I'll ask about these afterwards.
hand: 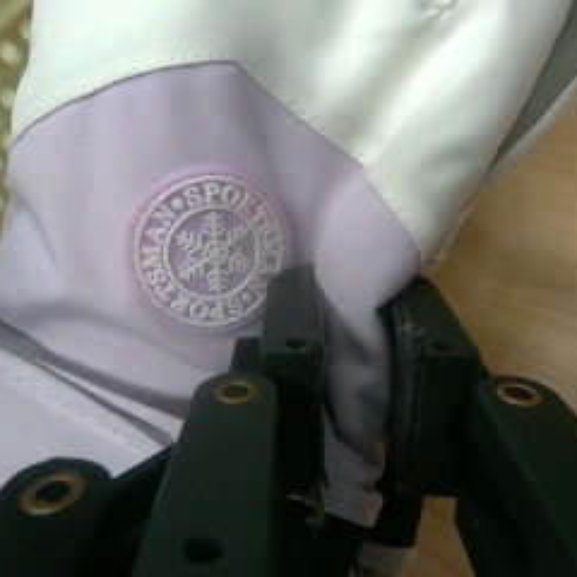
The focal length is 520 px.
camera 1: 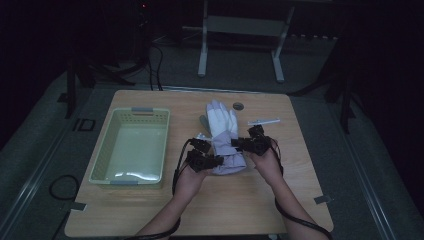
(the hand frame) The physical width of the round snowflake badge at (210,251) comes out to 2.3cm.
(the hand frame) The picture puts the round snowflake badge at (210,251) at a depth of 8.7cm.
